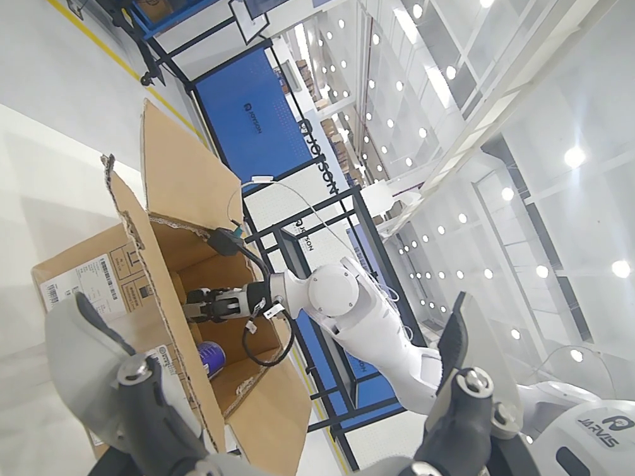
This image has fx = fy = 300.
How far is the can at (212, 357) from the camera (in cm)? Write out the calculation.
True size ≈ 5.7 cm
Endpoints: (206, 341), (218, 371)
Size in the image = √((218 - 206)² + (371 - 341)²) = 32 px
Distance from the camera = focal length · true size / size in the image = 300 · 5.7 / 32 = 53.4 cm
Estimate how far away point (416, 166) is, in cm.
566.4
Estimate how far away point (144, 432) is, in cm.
7.1
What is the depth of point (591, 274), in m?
4.198
